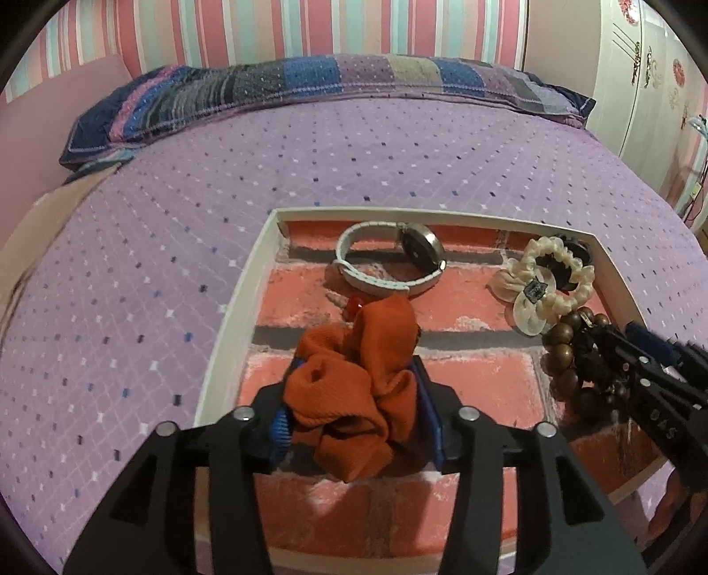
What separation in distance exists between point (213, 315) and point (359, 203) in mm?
182

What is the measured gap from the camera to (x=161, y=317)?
19.1 centimetres

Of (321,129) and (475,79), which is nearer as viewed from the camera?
(321,129)

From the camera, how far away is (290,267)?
8.69 inches

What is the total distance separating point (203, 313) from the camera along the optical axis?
0.639ft

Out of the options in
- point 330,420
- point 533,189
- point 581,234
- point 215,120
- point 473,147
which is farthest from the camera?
point 215,120

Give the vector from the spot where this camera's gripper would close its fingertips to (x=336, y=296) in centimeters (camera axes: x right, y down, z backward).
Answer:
(-1.3, -3.0, -7.0)

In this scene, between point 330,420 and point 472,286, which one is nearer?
point 330,420

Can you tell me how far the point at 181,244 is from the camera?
10.02 inches

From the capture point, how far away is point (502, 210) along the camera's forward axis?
0.27m

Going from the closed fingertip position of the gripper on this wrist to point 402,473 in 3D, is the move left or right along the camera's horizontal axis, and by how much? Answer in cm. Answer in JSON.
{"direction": "right", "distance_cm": 2.7}

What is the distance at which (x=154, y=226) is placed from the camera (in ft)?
0.93

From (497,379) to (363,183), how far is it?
25.2cm

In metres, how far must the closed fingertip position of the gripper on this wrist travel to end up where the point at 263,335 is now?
0.08

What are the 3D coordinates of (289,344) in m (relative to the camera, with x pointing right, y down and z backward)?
(-0.043, 0.036, -0.176)

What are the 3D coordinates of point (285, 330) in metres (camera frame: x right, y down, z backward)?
(-0.047, 0.028, -0.183)

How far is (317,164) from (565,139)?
805 mm

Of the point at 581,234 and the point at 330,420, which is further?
the point at 581,234

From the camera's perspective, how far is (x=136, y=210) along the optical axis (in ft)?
1.04

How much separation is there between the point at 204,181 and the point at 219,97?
522mm

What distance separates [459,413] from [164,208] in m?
0.41

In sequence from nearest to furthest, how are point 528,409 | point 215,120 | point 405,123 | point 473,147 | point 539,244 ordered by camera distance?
point 528,409 < point 539,244 < point 473,147 < point 405,123 < point 215,120

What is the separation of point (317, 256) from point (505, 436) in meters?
0.20

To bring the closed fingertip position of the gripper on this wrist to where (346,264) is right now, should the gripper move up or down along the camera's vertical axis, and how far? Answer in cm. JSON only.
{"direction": "up", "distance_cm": 5.2}

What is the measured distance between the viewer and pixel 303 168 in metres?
0.34

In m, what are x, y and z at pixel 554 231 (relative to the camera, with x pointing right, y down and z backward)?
(0.197, -0.057, -0.211)

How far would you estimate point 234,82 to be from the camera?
1.977ft
